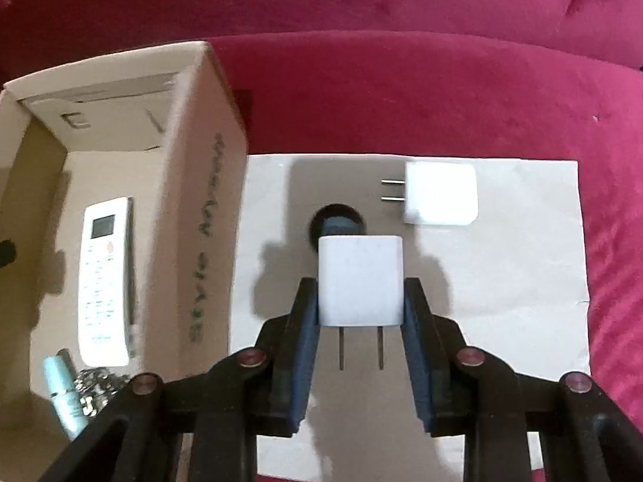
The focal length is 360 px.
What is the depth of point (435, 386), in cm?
7.0
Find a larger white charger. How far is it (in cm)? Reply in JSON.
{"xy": [441, 194], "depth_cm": 24.0}
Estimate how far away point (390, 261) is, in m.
0.115
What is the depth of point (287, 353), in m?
0.080
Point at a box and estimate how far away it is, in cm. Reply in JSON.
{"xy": [203, 199], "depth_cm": 19.2}
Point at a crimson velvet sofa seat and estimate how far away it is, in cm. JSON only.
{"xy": [632, 169], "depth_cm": 28.1}
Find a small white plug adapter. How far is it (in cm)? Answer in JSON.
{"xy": [360, 279], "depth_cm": 11.3}
